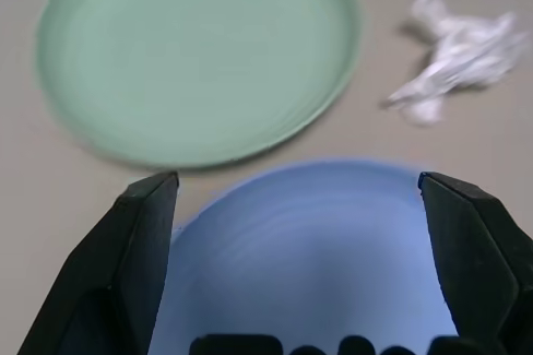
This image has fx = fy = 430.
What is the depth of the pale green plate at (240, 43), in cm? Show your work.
Actual size ≈ 18.6 cm
Endpoints: (37, 43), (357, 43)
Size in pixels = 357 - 37 = 320 px
Distance from the camera = focal length × actual size / size in pixels = 430 × 18.6 / 320 = 25.0 cm
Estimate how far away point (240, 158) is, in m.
0.235
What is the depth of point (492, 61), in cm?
24.2
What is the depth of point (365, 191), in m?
0.208
